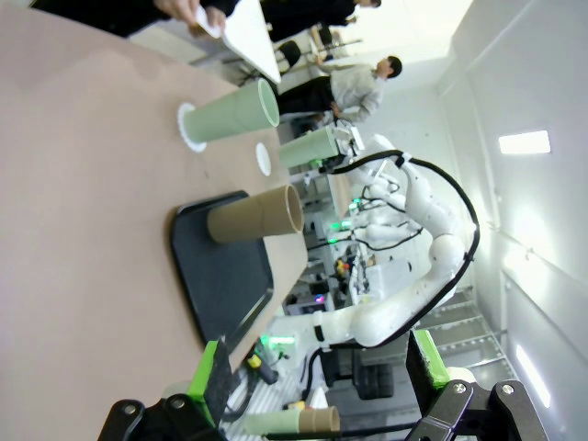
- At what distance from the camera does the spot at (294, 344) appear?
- It's 1054 millimetres away.
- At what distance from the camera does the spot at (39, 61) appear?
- It's 272 millimetres away.
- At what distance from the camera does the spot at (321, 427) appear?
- It's 743 millimetres away.
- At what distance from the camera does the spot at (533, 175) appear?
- It's 2660 millimetres away.
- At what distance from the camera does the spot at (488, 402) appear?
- It's 79 millimetres away.
